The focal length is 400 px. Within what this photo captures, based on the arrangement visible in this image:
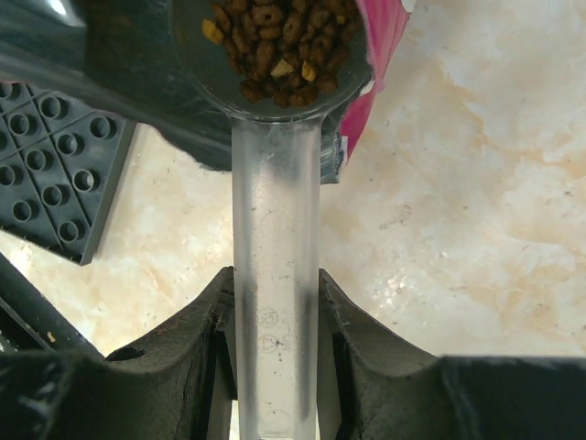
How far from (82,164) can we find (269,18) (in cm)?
18.0

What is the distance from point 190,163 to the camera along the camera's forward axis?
0.23 meters

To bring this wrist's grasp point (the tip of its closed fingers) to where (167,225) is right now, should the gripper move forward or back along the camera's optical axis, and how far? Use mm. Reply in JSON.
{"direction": "forward", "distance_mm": 86}

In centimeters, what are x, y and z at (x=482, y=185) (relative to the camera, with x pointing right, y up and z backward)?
(10.0, 1.8, -21.1)

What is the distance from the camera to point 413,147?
21.3cm

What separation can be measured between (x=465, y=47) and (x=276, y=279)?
6.65 inches

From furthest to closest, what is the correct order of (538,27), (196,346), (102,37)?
(538,27), (102,37), (196,346)

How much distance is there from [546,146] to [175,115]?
188mm

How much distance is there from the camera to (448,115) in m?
0.21

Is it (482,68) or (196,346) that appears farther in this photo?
(482,68)

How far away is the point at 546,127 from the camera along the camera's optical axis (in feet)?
0.67

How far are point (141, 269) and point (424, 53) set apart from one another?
0.20 meters

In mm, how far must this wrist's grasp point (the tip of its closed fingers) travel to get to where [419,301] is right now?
109

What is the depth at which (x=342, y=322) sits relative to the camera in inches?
3.78

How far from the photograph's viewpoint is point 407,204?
0.22 m

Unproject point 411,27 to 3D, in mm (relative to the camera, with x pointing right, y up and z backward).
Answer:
(61, 100, -206)

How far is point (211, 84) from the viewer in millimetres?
101

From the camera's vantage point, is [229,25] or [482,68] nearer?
[229,25]

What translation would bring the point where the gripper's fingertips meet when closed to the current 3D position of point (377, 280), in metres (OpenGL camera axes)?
(0.053, -0.013, -0.074)

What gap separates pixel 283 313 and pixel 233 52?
2.78 inches

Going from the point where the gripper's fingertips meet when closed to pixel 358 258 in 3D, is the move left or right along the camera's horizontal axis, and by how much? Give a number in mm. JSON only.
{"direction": "right", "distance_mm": 43}

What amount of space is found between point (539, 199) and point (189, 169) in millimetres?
191

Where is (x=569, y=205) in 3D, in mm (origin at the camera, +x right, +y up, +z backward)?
(145, 7, -207)

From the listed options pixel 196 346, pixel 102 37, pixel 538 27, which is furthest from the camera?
pixel 538 27

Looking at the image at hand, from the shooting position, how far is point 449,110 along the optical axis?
209 mm

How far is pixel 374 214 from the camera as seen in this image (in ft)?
0.72

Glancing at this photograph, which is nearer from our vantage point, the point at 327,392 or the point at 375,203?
the point at 327,392
